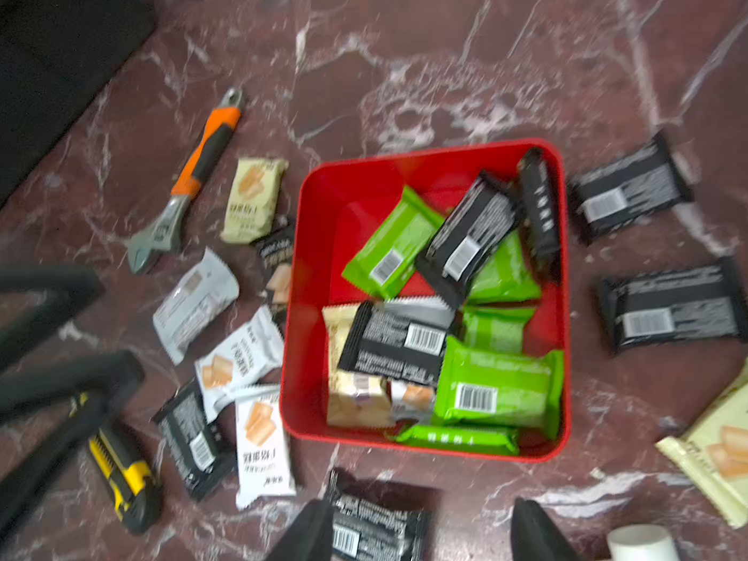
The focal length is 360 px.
From the wrist camera view, is the black packet on the gripper's left side? Answer in JSON.
Answer: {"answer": true}
How big a vertical shift, in the end effector's frame, aims the gripper at the black packet in centimeters? Answer in JSON. Positive means up.
Answer: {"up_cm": -15.3}
How far does the hand have to reach forward to get level with the red storage box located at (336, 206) in centimeters? Answer in JSON.
Answer: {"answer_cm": 25.7}
Please state the horizontal and vertical adjustment that aligns the gripper's axis with the red storage box. Measure in centimeters. Answer in JSON. Count right and up as positive.
Answer: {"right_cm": -7.4, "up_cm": 2.3}
State whether the yellow-black utility knife appears left or right of the gripper. Answer in JSON.
Answer: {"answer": "left"}
What advance is still needed to bring the fingertips level with the yellow-black utility knife in centimeters? Answer in JSON.
Answer: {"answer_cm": 16.3}
